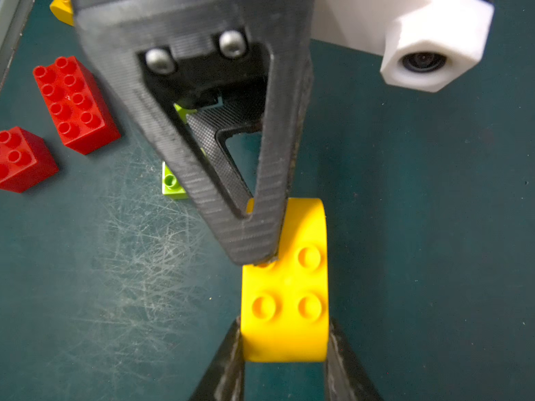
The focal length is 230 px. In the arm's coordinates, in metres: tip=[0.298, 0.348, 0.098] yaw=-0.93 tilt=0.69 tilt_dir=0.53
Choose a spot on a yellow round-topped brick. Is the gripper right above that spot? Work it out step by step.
Yellow round-topped brick: at (286, 295)
Going straight down, the gripper lands at: (277, 334)
Offset right in the image ≈ 0.003 m
Offset up in the image ≈ 0.015 m
Image right, in the arm's axes = (cos(yaw), sin(yaw)) = (cos(-0.93), sin(-0.93)) = (0.598, -0.802)
Image up, in the arm's axes = (-sin(yaw), cos(yaw)) = (0.802, 0.598)
Move = offset right · image right + offset up · image up = 0.003 · (0.598, -0.802) + 0.015 · (0.802, 0.598) = (0.014, 0.007) m
Goal = tip + move = (0.298, 0.348) + (0.014, 0.007) = (0.312, 0.355) m
Length of the move = √(0.014² + 0.007²) = 0.016 m
Lined up (within 0.02 m)? 0.016 < 0.02, so yes
